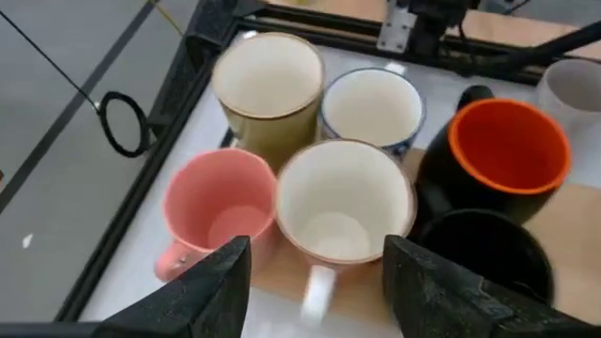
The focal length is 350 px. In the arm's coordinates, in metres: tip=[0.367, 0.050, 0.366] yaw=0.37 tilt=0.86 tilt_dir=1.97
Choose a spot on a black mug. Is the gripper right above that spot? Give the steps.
Black mug: pixel (497, 156)
Spot straight below the gripper: (316, 317)
Error right in the image: about 0.157 m
Error up in the image: about 0.128 m
Image right, in the arm's axes = (cos(yaw), sin(yaw)) = (cos(0.37), sin(0.37)) = (0.932, 0.362)
Image up, in the arm's axes = (-sin(yaw), cos(yaw)) = (-0.362, 0.932)
Move = error right * image right + error up * image up = 0.157 * (0.932, 0.362) + 0.128 * (-0.362, 0.932) = (0.100, 0.176) m
Target = tip + move = (0.367, 0.050) + (0.100, 0.176) = (0.467, 0.226) m
Distance to move = sqrt(0.100^2 + 0.176^2) = 0.202 m
Lined up (within 0.02 m)? 0.202 >= 0.02, so no
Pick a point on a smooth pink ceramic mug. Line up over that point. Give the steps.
Smooth pink ceramic mug: pixel (221, 188)
Spot straight below the gripper: (316, 317)
Error right in the image: about -0.078 m
Error up in the image: about 0.114 m
Image right, in the arm's axes = (cos(yaw), sin(yaw)) = (cos(0.37), sin(0.37)) = (0.932, 0.362)
Image up, in the arm's axes = (-sin(yaw), cos(yaw)) = (-0.362, 0.932)
Move = error right * image right + error up * image up = -0.078 * (0.932, 0.362) + 0.114 * (-0.362, 0.932) = (-0.114, 0.078) m
Target = tip + move = (0.367, 0.050) + (-0.114, 0.078) = (0.253, 0.128) m
Distance to move = sqrt((-0.114)^2 + 0.078^2) = 0.138 m
Already lined up (within 0.02 m)? 0.138 >= 0.02, so no
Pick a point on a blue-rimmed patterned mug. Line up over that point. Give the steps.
Blue-rimmed patterned mug: pixel (371, 113)
Spot straight below the gripper: (316, 317)
Error right in the image: about 0.049 m
Error up in the image: about 0.151 m
Image right, in the arm's axes = (cos(yaw), sin(yaw)) = (cos(0.37), sin(0.37)) = (0.932, 0.362)
Image up, in the arm's axes = (-sin(yaw), cos(yaw)) = (-0.362, 0.932)
Move = error right * image right + error up * image up = 0.049 * (0.932, 0.362) + 0.151 * (-0.362, 0.932) = (-0.009, 0.158) m
Target = tip + move = (0.367, 0.050) + (-0.009, 0.158) = (0.358, 0.208) m
Distance to move = sqrt((-0.009)^2 + 0.158^2) = 0.158 m
Already lined up (within 0.02 m)? 0.158 >= 0.02, so no
